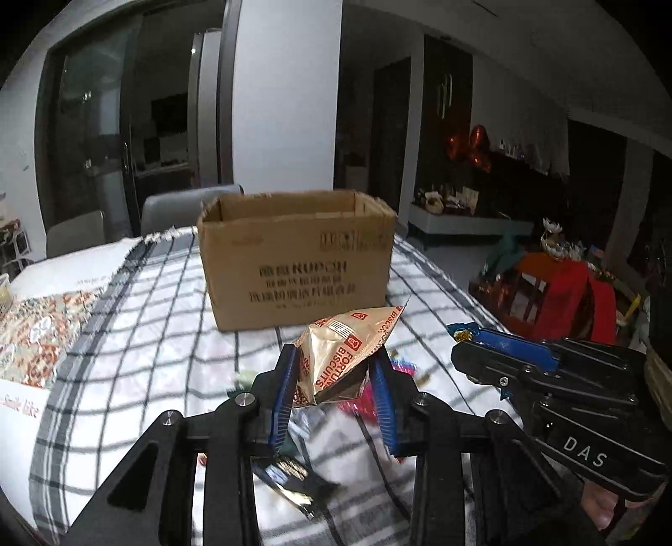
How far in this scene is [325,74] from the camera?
110.3 cm

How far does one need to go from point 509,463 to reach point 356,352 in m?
0.072

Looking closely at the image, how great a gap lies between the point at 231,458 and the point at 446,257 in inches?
100.61

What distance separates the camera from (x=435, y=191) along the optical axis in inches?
90.47

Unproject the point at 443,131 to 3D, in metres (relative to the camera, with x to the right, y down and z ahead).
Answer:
(1.127, -1.576, 2.124)

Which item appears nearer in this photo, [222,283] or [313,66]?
[222,283]

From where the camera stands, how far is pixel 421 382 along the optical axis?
0.886 ft

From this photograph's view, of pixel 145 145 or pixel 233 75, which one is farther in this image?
pixel 145 145

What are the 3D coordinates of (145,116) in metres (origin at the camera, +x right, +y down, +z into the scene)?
(-2.547, -2.307, 2.236)

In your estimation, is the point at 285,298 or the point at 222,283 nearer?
the point at 222,283

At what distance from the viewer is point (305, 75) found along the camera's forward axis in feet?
3.550

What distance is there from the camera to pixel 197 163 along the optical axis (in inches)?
54.31

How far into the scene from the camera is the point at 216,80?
1.019m

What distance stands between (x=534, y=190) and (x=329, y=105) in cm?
311.4

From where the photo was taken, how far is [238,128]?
1.160 m

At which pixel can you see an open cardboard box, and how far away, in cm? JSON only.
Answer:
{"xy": [296, 256], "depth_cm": 28.8}

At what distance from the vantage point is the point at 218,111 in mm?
1093

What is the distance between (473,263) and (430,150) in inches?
48.18

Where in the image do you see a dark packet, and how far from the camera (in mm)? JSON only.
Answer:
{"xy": [290, 483], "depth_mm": 163}
